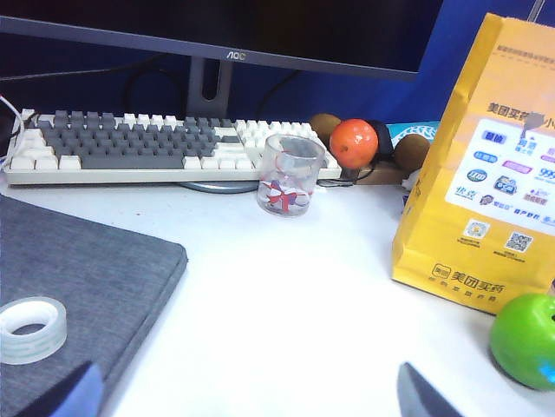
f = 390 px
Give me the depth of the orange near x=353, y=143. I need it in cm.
61.4cm.
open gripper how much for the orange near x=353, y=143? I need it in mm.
73mm.
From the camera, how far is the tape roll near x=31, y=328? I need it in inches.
10.9in.
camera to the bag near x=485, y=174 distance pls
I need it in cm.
36.7cm.
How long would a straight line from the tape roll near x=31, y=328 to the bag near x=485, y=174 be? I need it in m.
0.391m.
